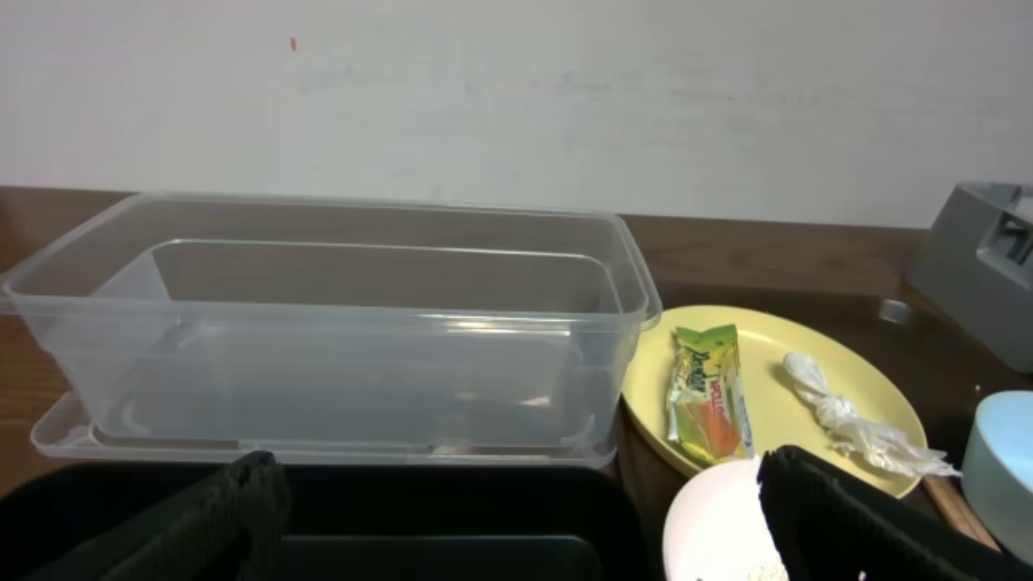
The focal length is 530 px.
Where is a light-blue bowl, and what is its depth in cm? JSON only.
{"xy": [998, 452], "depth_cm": 26.2}
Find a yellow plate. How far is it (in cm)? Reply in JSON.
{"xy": [783, 422], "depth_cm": 33.6}
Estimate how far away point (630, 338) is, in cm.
25.3
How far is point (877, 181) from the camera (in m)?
0.604
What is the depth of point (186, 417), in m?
0.285
